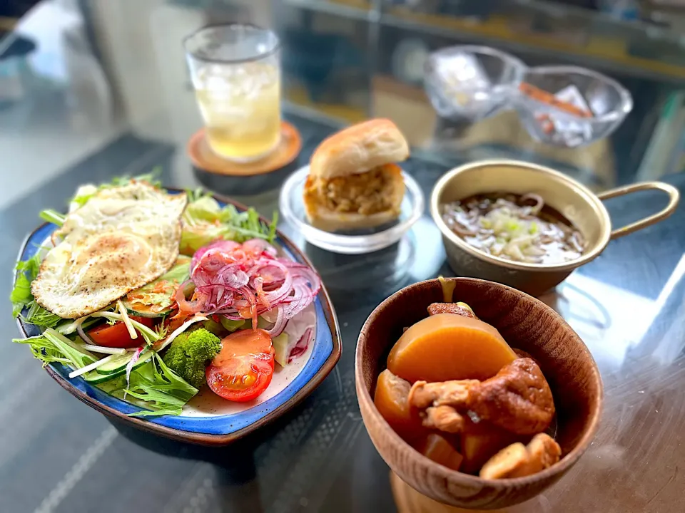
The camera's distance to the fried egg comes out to 56 cm.
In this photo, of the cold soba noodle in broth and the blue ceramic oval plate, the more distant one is the cold soba noodle in broth.
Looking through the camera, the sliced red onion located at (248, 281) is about 54 cm away.
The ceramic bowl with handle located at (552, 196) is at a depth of 62 cm.
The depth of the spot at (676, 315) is 61 cm.
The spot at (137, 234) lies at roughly 58 cm from the camera.
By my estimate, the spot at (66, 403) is 54 cm from the camera.
